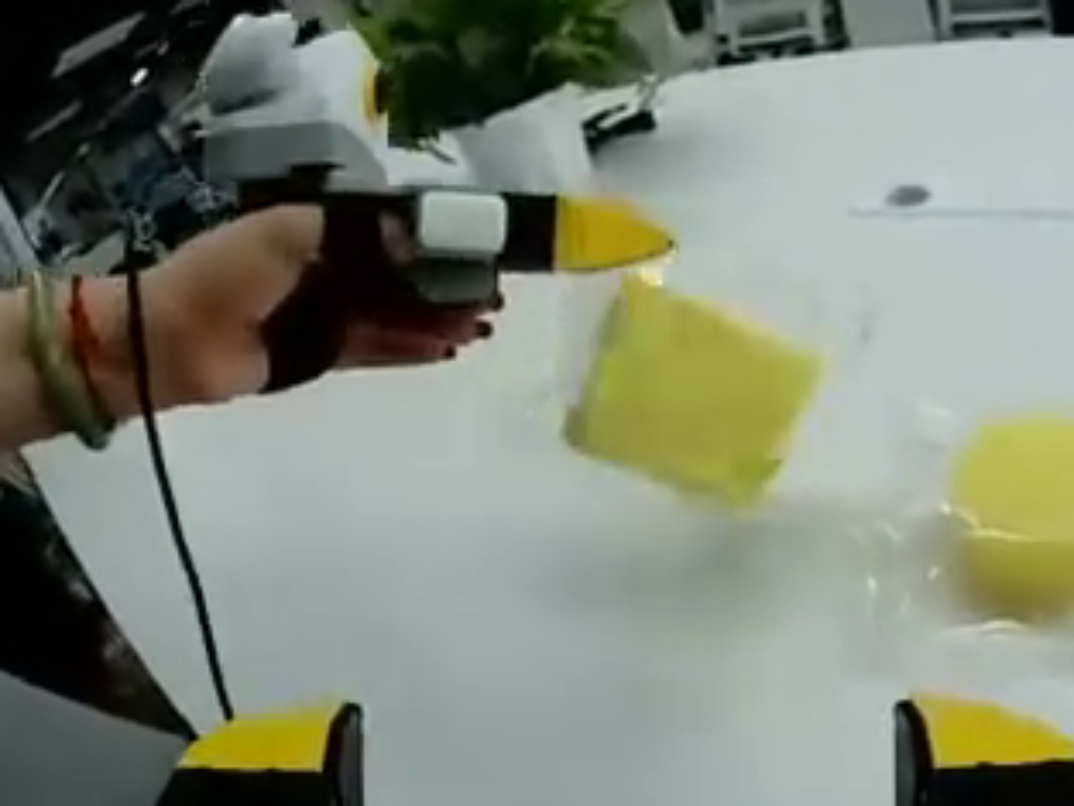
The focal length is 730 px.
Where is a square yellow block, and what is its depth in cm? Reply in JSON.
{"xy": [694, 403], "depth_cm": 27.6}
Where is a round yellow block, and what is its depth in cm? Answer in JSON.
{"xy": [1044, 492], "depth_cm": 24.1}
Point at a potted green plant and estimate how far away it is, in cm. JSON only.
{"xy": [488, 42], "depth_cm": 64.6}
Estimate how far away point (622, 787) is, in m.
0.25
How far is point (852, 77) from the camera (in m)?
0.91
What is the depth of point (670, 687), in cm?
27.8
